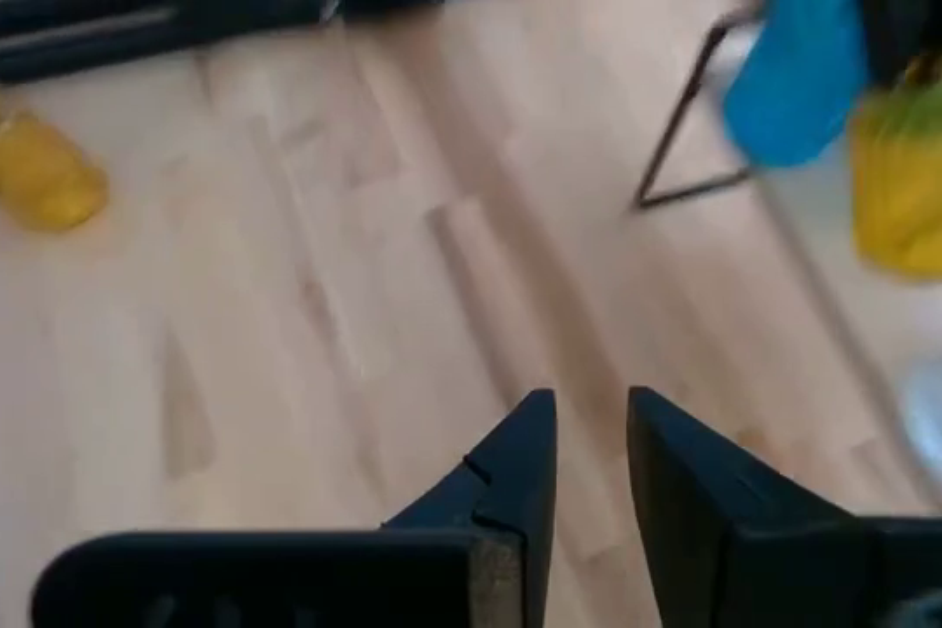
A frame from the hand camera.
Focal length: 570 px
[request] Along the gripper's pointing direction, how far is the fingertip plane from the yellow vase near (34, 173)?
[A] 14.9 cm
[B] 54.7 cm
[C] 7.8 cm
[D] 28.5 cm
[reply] D
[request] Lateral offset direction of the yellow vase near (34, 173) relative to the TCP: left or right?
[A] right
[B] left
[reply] B
